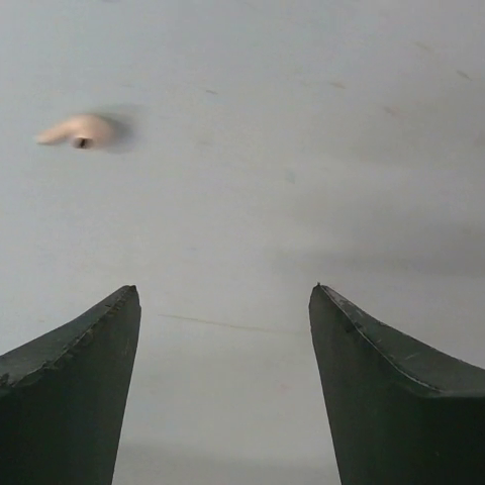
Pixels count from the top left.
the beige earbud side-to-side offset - 2.5 inches to the left.
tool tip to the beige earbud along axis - 3.2 inches.
